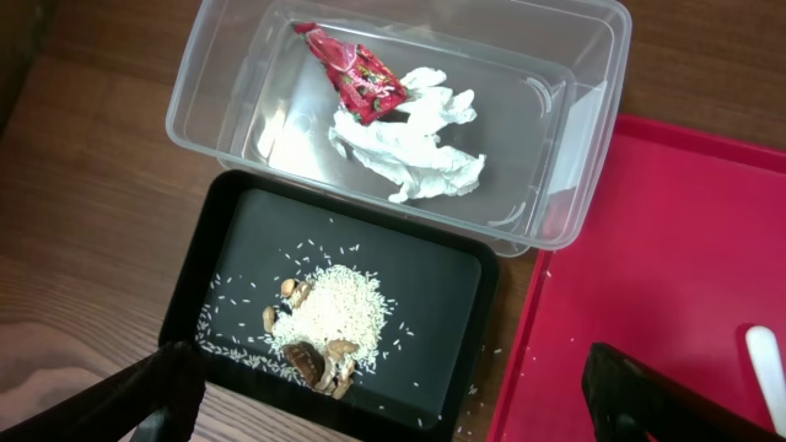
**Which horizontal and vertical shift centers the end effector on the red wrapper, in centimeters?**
Left by 1.9 centimetres, up by 1.8 centimetres

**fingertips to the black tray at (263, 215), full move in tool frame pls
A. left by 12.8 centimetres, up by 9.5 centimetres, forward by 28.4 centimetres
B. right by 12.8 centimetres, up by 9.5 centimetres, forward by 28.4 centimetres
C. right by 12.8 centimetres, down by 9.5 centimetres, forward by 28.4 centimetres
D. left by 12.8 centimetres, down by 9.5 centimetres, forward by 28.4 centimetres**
D

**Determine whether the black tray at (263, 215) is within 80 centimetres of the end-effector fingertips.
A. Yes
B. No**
A

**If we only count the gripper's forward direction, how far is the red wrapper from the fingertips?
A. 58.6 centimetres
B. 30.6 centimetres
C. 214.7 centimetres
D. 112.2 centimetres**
B

